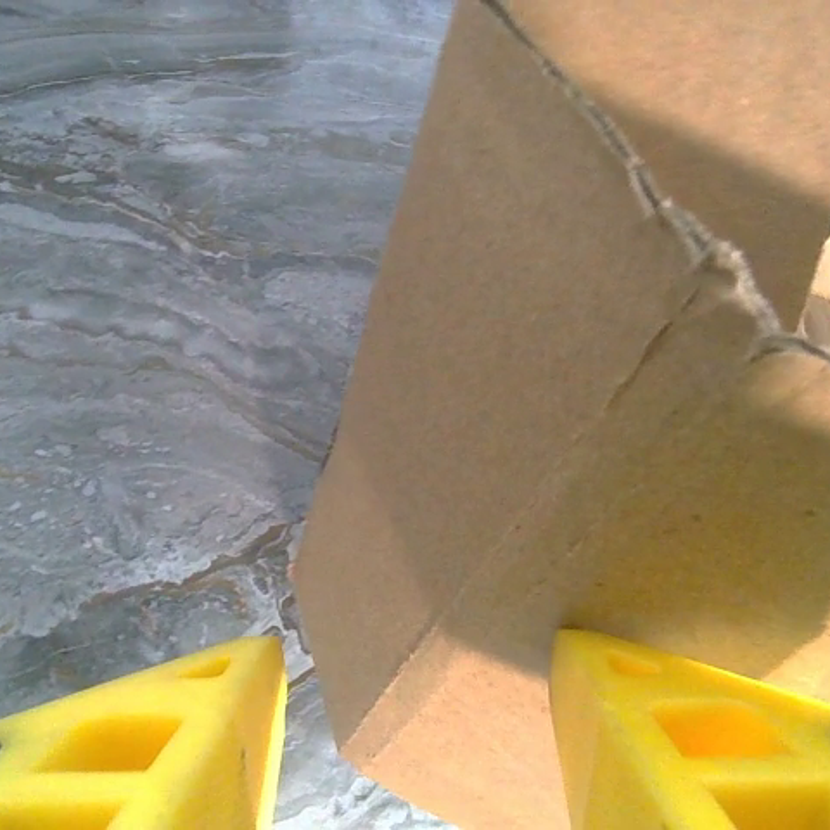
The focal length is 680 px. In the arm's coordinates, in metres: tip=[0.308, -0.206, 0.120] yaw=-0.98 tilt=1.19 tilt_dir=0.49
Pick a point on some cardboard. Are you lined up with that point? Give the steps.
Cardboard: at (593, 440)
Going straight down, the gripper lands at: (374, 728)
Gap right in the picture ≈ 0.010 m
Gap up in the picture ≈ 0.013 m
Picture right, in the arm's axes = (cos(yaw), sin(yaw)) = (cos(-0.98), sin(-0.98)) = (0.557, -0.830)
Picture up, in the arm's axes = (-sin(yaw), cos(yaw)) = (0.830, 0.557)
Move = gap right * picture right + gap up * picture up = 0.010 * (0.557, -0.830) + 0.013 * (0.830, 0.557) = (0.016, -0.001) m
New position = tip + move = (0.308, -0.206) + (0.016, -0.001) = (0.324, -0.207) m
Length of the move = sqrt(0.016^2 + (-0.001)^2) = 0.016 m
Lined up (within 0.02 m)? 0.016 < 0.02, so yes
